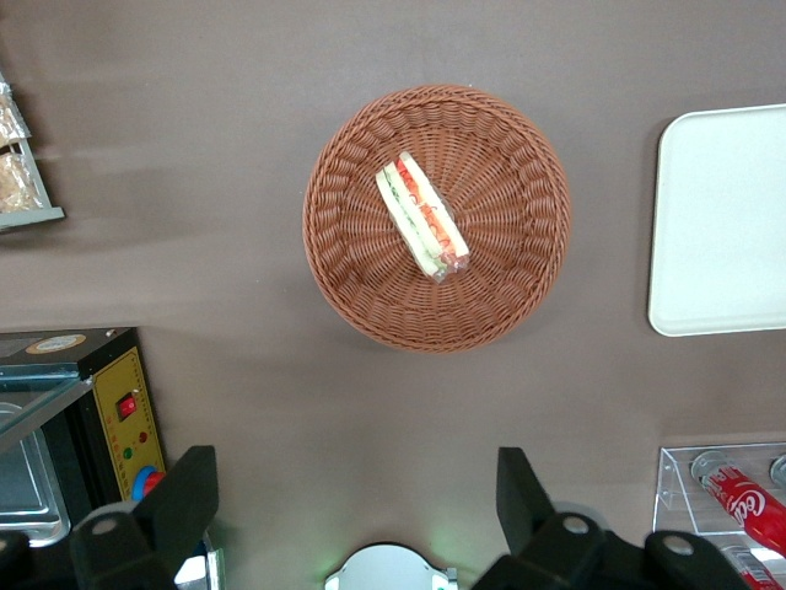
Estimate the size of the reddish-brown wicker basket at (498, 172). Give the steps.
Real size ≈ 29.0 cm
Opposite edges: (436, 85), (436, 352)
Size in the image = 352 - 85 = 267 px
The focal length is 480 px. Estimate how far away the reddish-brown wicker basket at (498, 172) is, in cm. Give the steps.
Depth = focal length × real size / size in the image = 480 × 29.0 / 267 = 52.1 cm
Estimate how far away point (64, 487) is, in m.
0.54
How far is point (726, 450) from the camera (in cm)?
64.5
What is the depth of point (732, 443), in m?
0.65
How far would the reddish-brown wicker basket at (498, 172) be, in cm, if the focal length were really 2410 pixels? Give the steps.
Depth = focal length × real size / size in the image = 2410 × 29.0 / 267 = 261.8 cm
